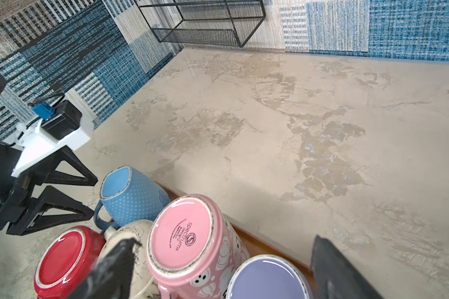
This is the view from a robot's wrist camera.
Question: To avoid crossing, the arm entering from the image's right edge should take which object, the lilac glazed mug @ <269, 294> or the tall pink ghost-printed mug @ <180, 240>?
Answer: the lilac glazed mug

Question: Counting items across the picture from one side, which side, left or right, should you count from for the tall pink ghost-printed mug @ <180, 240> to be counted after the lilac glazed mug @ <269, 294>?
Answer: right

